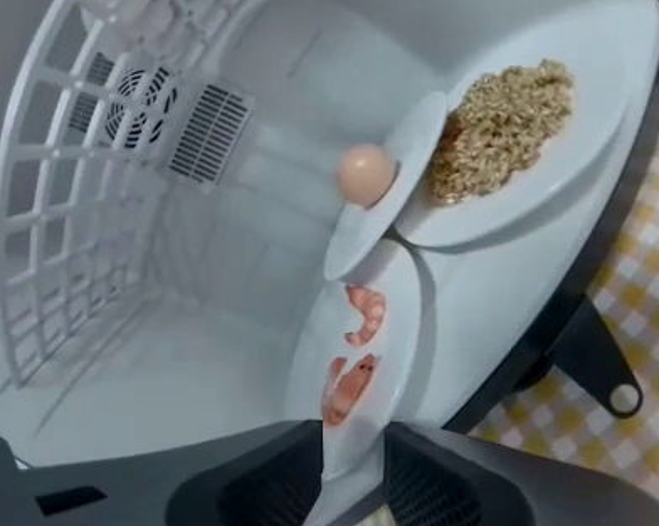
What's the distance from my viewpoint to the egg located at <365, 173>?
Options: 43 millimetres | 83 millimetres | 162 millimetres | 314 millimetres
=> 162 millimetres
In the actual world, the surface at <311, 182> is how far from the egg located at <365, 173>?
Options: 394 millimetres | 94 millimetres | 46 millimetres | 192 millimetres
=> 94 millimetres
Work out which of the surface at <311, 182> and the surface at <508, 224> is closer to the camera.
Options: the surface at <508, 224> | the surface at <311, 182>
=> the surface at <508, 224>
